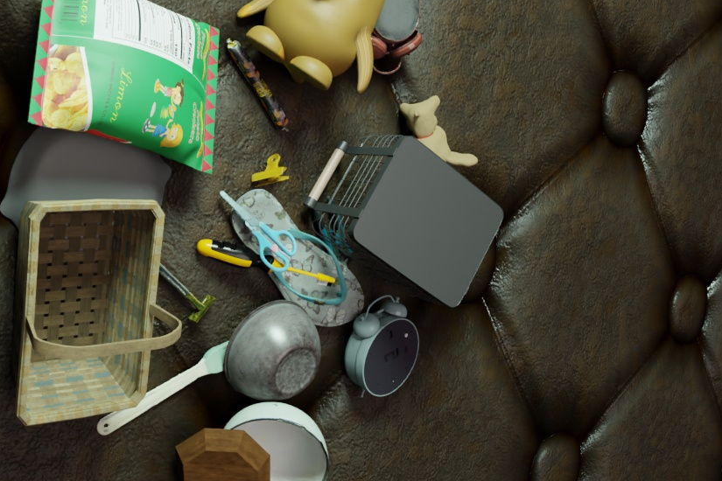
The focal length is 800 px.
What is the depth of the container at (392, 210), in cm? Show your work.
Edge pixels: (323, 167), (486, 254)
Real size parallel to the image plane ≈ 26.0 cm
Apparent size = sqrt((486 - 323)^2 + (254 - 167)^2) = 185 px
Distance from the camera = focal length * real size / apparent size = 800 * 26.0 / 185 = 112.4 cm
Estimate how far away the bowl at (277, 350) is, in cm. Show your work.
Edge pixels: (276, 300), (276, 401)
Real size parallel to the image plane ≈ 13.7 cm
Apparent size = 401 - 300 = 101 px
Distance from the camera = focal length * real size / apparent size = 800 * 13.7 / 101 = 108.5 cm
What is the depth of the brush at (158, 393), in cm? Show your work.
Edge pixels: (99, 433), (225, 353)
Real size parallel to the image plane ≈ 19.6 cm
Apparent size = sqrt((225 - 99)^2 + (433 - 353)^2) = 149 px
Distance from the camera = focal length * real size / apparent size = 800 * 19.6 / 149 = 105.2 cm
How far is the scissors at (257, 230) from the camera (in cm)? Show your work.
Edge pixels: (224, 191), (277, 274)
Real size parallel to the image plane ≈ 13.2 cm
Apparent size = sqrt((277 - 224)^2 + (274 - 191)^2) = 98 px
Distance from the camera = focal length * real size / apparent size = 800 * 13.2 / 98 = 107.8 cm
